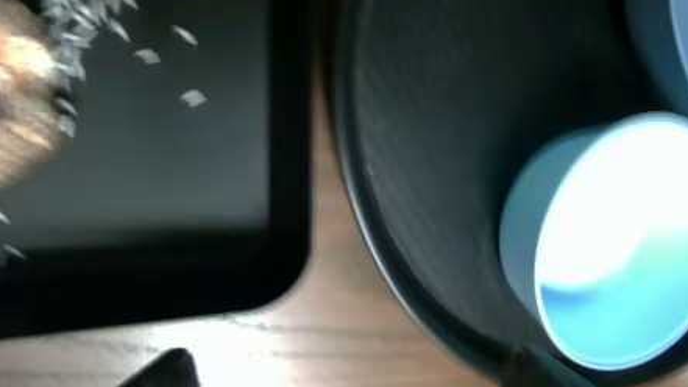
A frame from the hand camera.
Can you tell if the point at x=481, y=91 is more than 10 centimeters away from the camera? Yep.
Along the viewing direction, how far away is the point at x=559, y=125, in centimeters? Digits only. 26.2
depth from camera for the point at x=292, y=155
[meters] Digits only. 0.204
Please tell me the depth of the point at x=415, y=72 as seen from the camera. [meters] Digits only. 0.231
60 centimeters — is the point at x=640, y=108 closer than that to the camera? Yep.
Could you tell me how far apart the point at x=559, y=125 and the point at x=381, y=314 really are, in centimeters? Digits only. 13.4
